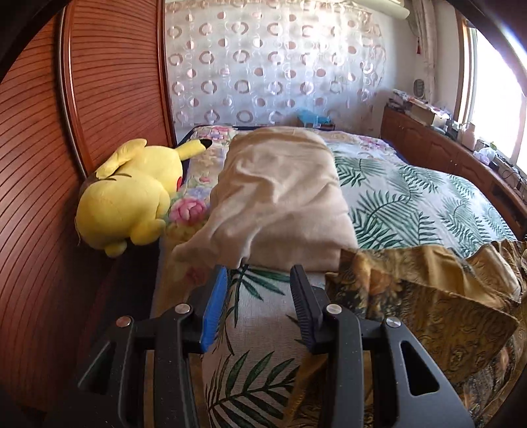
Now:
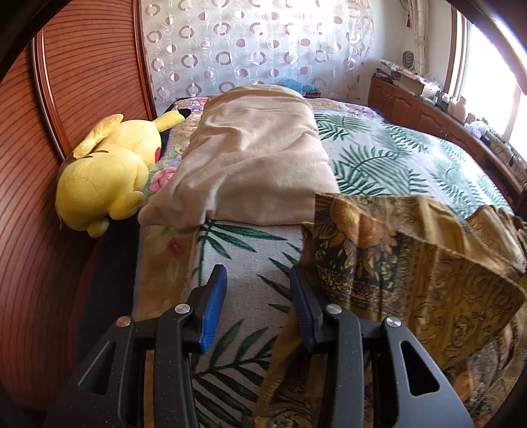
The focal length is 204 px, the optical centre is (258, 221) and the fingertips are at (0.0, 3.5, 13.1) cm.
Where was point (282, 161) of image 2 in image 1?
[309, 215]
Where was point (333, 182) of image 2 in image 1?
[352, 233]
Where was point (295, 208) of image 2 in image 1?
[319, 257]
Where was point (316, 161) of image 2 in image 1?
[338, 213]
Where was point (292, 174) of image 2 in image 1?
[318, 227]
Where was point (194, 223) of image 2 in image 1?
[230, 267]
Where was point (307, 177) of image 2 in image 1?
[331, 230]
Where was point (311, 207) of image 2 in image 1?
[333, 257]
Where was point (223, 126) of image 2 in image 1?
[254, 175]
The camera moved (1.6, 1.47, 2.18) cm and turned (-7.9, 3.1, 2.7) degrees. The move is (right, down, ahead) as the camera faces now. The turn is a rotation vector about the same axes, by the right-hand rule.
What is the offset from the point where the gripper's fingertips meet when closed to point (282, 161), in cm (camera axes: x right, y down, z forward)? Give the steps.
Match in image 1: (309, 215)
Lens distortion: small
Corrected for the turn = (309, 215) rotated by (7.9, -3.1, -2.7) degrees = (297, 185)
Parallax in y = 185 - 161 = 24 px
Pixels from centre = 185 - 221 = -36 px
Depth = (focal length * move down - pixels from centre * move ahead) / parallax = (204 * 1.47 - (-36) * 2.18) / 24 = (299.88 - (-78.48)) / 24 = 378.36 / 24 = 15.8 cm
Right of the camera ~ 1.9 cm
Down from the camera ~ -4.8 cm
Offset = (right, down, depth) - fingertips = (1.9, -4.8, 15.8) - (0.0, 3.5, 13.1) = (1.9, -8.3, 2.7) cm
Would closing now pinch that exact spot? no
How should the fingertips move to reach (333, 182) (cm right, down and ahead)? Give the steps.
Match in image 1: (352, 233)
Lens distortion: too large to triangulate
Estimated depth ~ 15.6 cm
Right of the camera ~ 6.2 cm
Down from the camera ~ -3.2 cm
Offset = (right, down, depth) - fingertips = (6.2, -3.2, 15.6) - (0.0, 3.5, 13.1) = (6.2, -6.7, 2.5) cm
Would closing now pinch that exact spot? no
